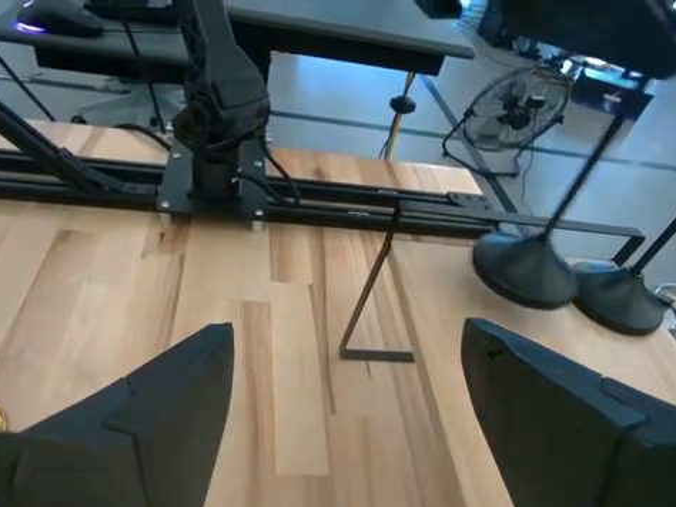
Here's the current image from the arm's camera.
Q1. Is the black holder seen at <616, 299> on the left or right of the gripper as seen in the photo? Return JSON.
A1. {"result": "right"}

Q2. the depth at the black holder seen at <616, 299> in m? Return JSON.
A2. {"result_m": 0.316}

